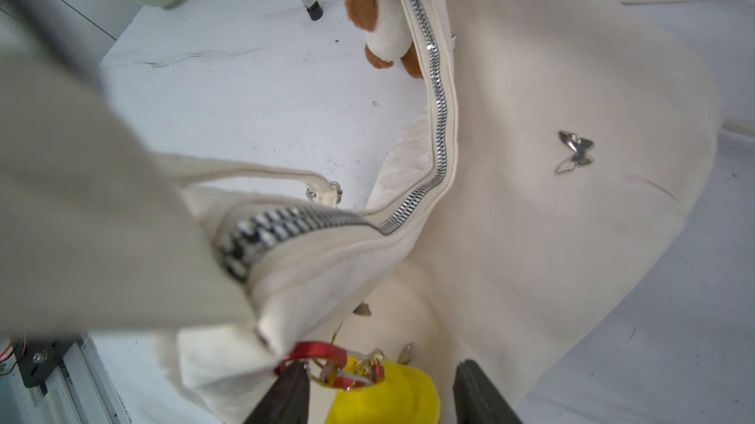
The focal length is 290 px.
Query: Quick check: fingertips to the white-and-brown plush toy at (x=377, y=14), along the approach axis, how far (centimeters)? No need to be exact.
Result: 16 cm
Query: Report the horizontal and vertical correction that brings the gripper in line with the white-and-brown plush toy at (x=377, y=14). (Unit: centimeters) No need to be exact.
Result: 1 cm to the left, then 11 cm up
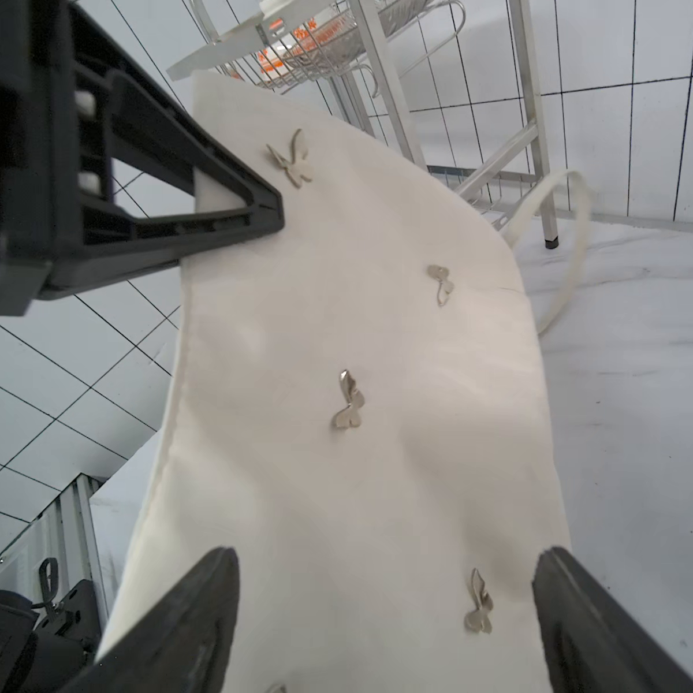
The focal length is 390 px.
Query: Quick check: fingertips to the bag at (x=338, y=304), along the approach axis, how far (centimeters)? No need to be exact.
Result: 11 cm
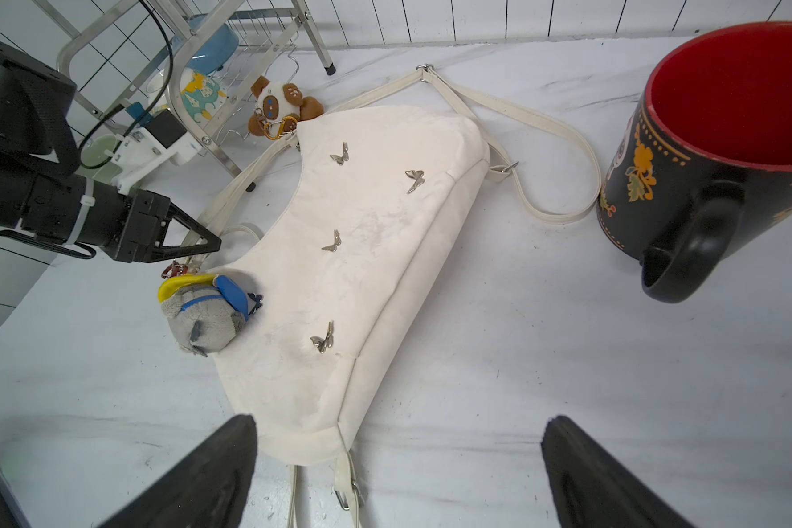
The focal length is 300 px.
Query: Quick check: fingertips to the cream-white bag at (x=341, y=268), along the approach axis, how far (centimeters)? No need to be exact.
Result: 18 cm
